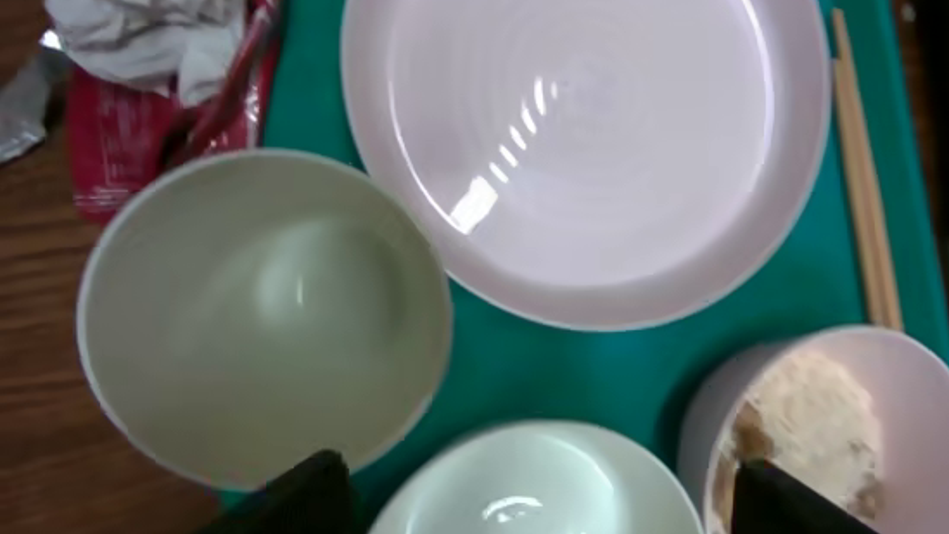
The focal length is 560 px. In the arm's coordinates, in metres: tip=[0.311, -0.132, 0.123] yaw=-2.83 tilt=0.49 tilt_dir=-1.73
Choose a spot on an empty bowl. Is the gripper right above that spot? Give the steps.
Empty bowl: pixel (529, 521)
Where the gripper would land: (464, 363)
Offset right in the image ≈ 0.025 m
Offset up in the image ≈ -0.063 m
Image right, in the arm's axes = (cos(yaw), sin(yaw)) = (cos(-2.83), sin(-2.83)) = (-0.952, -0.307)
Image up, in the arm's axes = (-sin(yaw), cos(yaw)) = (0.307, -0.952)
Move = offset right × image right + offset up × image up = 0.025 × (-0.952, -0.307) + (-0.063) × (0.307, -0.952) = (-0.043, 0.052) m
Goal = tip + move = (0.311, -0.132) + (-0.043, 0.052) = (0.268, -0.080) m
Distance to move = √((-0.043)² + 0.052²) = 0.067 m
Lined up (within 0.02 m)? 0.067 ≥ 0.02, so no
